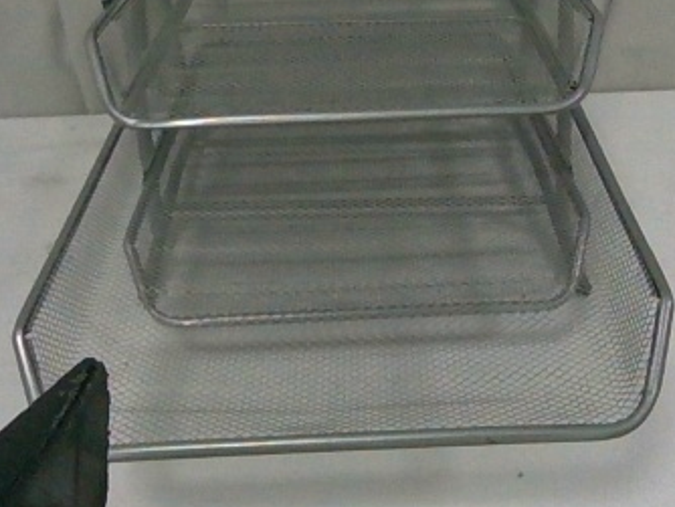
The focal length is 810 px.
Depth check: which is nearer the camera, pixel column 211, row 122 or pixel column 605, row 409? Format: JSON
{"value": "pixel column 605, row 409"}

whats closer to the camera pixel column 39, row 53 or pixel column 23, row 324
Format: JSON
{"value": "pixel column 23, row 324"}

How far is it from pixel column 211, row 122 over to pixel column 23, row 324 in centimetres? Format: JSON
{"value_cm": 13}

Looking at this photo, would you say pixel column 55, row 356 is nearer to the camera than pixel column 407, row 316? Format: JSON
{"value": true}

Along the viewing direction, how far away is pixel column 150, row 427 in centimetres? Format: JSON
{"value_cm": 34}

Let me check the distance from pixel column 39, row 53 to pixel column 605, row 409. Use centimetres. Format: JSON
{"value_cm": 58}

